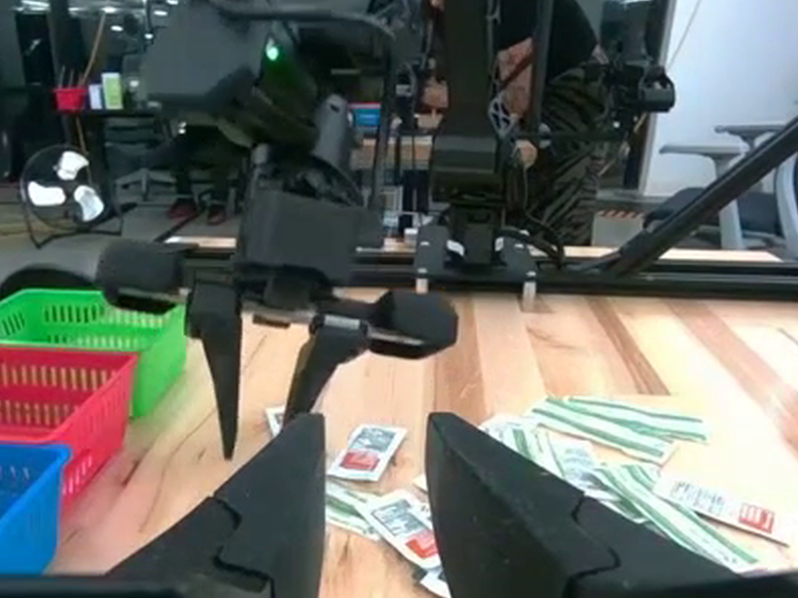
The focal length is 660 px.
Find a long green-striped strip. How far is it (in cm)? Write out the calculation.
Location: (560, 419)
Edge pixels: (534, 408), (670, 455)
Span in pixels = √((670 - 534)² + (455 - 408)²) = 144 px
Real span ≈ 8.6 cm
Depth = focal length · real span / span in pixels = 660 · 8.6 / 144 = 39.4 cm
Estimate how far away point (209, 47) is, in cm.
30.6
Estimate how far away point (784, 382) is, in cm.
47.2
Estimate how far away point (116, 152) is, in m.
4.209
